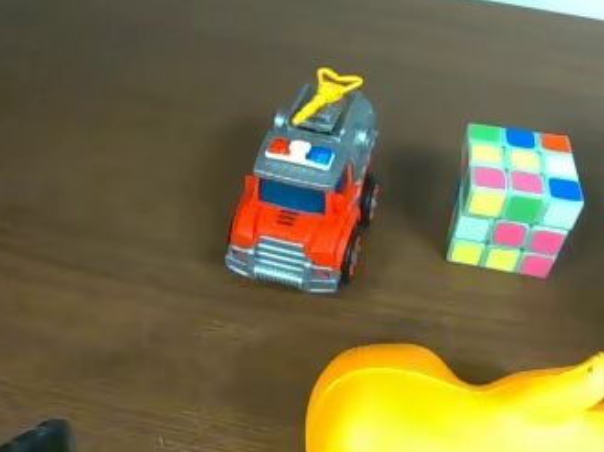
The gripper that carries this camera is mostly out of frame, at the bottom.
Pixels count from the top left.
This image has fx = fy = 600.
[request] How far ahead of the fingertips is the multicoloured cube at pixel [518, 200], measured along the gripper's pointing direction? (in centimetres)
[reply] Roughly 20.0cm.
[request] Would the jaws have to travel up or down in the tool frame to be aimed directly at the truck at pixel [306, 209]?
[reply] Down.
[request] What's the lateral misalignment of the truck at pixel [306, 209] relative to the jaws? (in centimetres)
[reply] Left 3.0cm.
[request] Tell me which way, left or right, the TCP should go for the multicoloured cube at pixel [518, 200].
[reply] Right.
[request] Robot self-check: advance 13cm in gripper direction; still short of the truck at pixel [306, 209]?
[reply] Yes.
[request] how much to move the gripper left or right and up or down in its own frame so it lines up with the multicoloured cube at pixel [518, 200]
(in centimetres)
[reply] Right 7.2cm / down 3.9cm.
